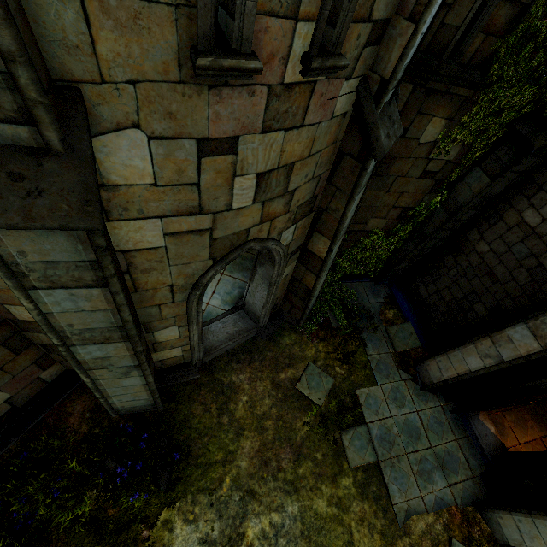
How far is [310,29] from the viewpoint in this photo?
2.23m

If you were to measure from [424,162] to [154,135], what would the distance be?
6162 millimetres

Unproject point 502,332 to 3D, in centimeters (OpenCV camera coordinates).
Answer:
(488, 126, 582)

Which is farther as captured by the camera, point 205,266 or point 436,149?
point 436,149

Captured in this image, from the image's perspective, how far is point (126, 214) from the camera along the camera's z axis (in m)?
2.82

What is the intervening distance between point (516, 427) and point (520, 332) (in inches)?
157

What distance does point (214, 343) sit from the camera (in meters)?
6.88

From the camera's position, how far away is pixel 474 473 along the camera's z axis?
6.70 m

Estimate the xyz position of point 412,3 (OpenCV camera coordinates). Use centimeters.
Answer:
(140, -271, 275)

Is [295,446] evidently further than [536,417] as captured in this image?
No

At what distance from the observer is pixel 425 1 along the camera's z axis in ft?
8.82

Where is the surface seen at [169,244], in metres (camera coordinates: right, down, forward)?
(-1.27, -0.35, 3.35)

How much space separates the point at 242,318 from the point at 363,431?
13.5ft

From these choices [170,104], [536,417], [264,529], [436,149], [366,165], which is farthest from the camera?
[536,417]

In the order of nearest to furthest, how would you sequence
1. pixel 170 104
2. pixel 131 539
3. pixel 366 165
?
pixel 170 104 → pixel 366 165 → pixel 131 539

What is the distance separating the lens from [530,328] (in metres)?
5.39

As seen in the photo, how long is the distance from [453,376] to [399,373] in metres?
1.32

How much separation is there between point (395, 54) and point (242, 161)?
6.94 ft

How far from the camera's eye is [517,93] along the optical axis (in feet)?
17.1

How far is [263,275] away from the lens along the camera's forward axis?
579 centimetres

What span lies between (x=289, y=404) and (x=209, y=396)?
1976 millimetres

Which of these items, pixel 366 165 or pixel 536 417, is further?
pixel 536 417

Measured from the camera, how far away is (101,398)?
4.86 meters
